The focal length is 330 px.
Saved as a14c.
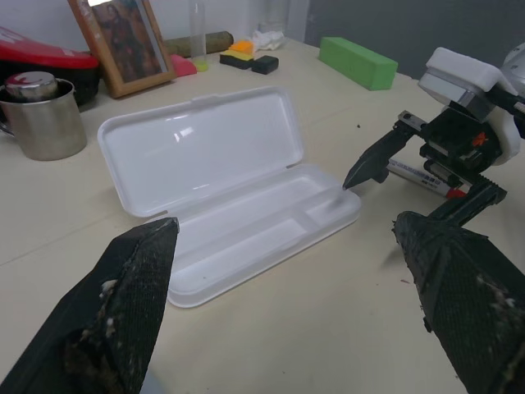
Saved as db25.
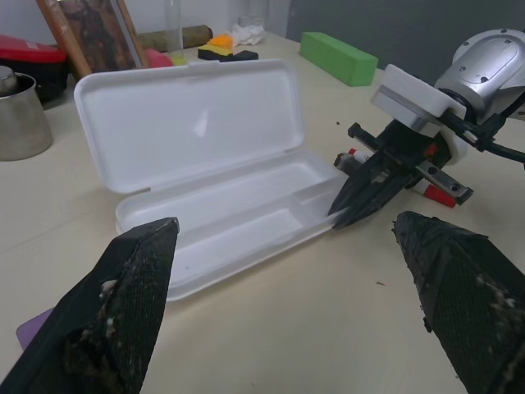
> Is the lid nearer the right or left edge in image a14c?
left
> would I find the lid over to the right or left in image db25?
left
